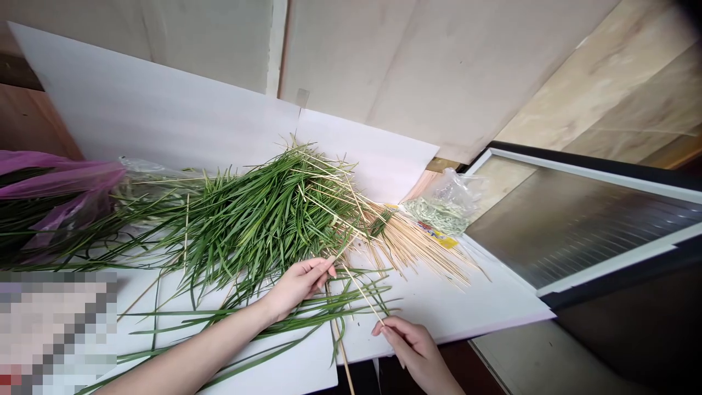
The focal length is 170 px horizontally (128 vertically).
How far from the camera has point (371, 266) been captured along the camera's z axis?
420 millimetres

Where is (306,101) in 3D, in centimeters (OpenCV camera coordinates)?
(-10.6, -37.0, 49.3)

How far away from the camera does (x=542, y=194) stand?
593 mm

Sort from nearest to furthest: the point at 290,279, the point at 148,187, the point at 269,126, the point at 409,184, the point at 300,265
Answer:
the point at 290,279, the point at 300,265, the point at 148,187, the point at 269,126, the point at 409,184

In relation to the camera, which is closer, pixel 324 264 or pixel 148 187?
pixel 324 264

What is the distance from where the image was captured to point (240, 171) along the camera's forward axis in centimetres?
50.6

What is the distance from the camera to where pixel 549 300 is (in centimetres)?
47.1

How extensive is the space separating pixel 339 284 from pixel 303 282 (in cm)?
13.1

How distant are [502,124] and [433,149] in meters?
0.274

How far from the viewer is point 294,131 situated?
1.714ft

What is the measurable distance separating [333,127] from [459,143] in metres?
0.499

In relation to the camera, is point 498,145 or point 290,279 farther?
point 498,145

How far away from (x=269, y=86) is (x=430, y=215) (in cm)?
75.1

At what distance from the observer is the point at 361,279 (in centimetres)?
37.6

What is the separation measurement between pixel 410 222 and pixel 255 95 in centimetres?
71.4

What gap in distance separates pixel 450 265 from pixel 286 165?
58.2 cm

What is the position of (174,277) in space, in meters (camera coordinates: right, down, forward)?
(-0.278, 0.167, 0.286)

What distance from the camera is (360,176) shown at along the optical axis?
697 mm

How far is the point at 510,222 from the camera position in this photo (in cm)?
70.3

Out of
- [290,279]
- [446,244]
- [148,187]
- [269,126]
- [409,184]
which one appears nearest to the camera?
[290,279]

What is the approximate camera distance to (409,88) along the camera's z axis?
516mm

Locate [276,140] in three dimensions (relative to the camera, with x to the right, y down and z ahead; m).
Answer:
(-0.193, -0.229, 0.499)

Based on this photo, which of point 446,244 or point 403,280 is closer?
point 403,280
